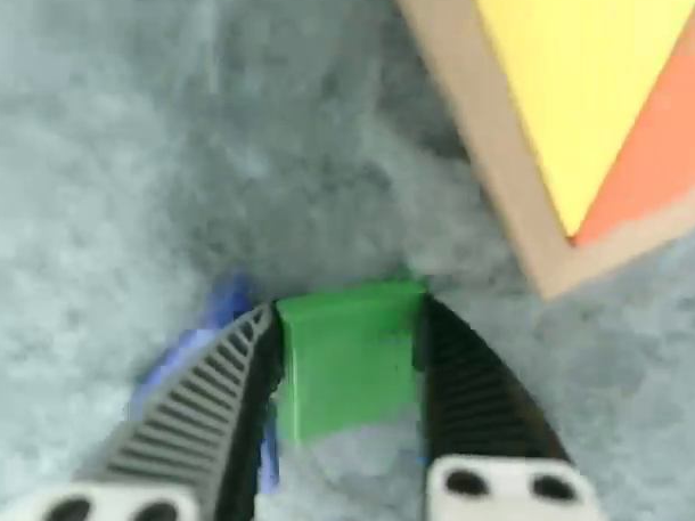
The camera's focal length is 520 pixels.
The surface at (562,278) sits twelve centimetres from the camera.
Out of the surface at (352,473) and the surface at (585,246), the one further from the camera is the surface at (352,473).
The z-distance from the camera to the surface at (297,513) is eighteen centimetres.
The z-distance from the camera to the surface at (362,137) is ten centimetres.
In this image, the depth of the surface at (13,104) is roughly ten centimetres.
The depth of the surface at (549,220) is eleven centimetres.
